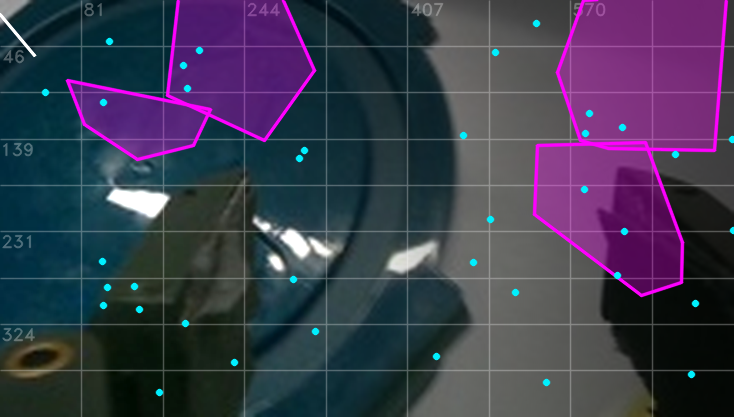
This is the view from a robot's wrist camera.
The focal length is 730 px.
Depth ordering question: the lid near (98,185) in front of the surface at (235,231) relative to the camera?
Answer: No.
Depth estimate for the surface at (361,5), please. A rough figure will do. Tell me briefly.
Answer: Roughly 0.19 metres.
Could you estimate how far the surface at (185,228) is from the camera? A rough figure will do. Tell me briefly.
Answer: Maybe 0.09 metres.
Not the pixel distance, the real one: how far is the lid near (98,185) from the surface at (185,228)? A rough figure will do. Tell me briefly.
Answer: Just about 0.10 metres.
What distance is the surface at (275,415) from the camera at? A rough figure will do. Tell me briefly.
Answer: 0.14 metres from the camera.
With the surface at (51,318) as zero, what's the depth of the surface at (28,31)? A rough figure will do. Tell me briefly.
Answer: Estimated 0.04 metres.
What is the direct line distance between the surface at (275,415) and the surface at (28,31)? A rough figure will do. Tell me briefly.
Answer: It's about 0.13 metres.
